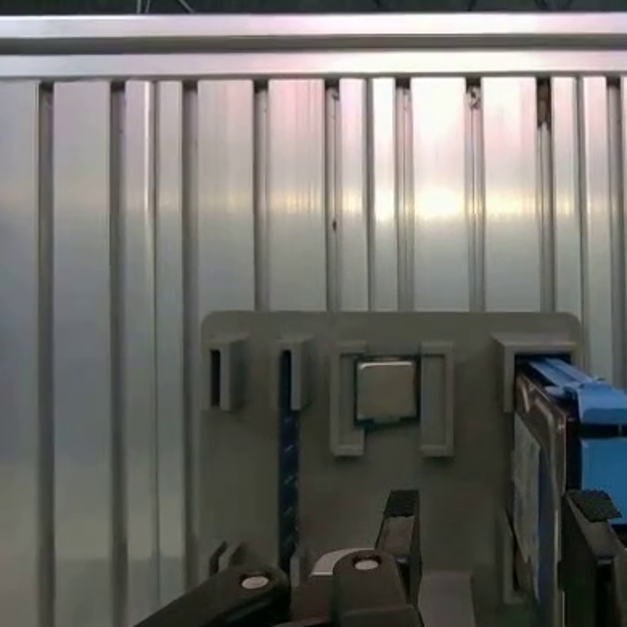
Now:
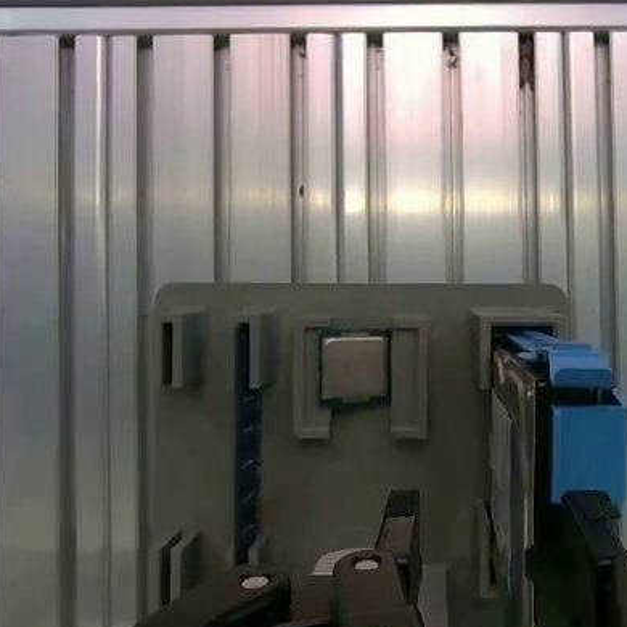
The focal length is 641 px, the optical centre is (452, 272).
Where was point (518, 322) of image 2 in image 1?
[539, 350]
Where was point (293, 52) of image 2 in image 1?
[327, 94]
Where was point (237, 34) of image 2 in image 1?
[275, 79]
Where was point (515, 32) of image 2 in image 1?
[533, 77]
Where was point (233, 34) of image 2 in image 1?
[272, 79]
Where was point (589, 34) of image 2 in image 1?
[601, 78]
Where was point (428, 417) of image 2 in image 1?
[454, 435]
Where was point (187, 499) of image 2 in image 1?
[231, 511]
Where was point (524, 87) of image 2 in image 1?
[542, 126]
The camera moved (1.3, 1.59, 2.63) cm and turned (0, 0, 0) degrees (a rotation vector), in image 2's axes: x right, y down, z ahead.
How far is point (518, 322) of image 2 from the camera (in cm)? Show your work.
Match in image 1: (539, 350)
Lens distortion: small
Corrected for the turn = (539, 350) rotated by (0, 0, 0) degrees = (539, 350)
Parallax in y = 350 − 322 = 28 px
Pixels from centre = 350 − 272 = 78 px
Depth = (focal length × move down − pixels from centre × move ahead) / parallax = (641 × 1.59 − 78 × 2.63) / 28 = (1019.19 − 205.14) / 28 = 814.05 / 28 = 29.1 cm
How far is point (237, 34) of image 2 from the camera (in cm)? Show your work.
Match in image 1: (275, 79)
Lens distortion: small
Corrected for the turn = (275, 79) rotated by (0, 0, 0) degrees = (275, 79)
Parallax in y = 79 − 34 = 45 px
Pixels from centre = 79 − 272 = -193 px
Depth = (focal length × move down − pixels from centre × move ahead) / parallax = (641 × 1.59 − (-193) × 2.63) / 45 = (1019.19 − (-507.59)) / 45 = 1526.78 / 45 = 33.9 cm
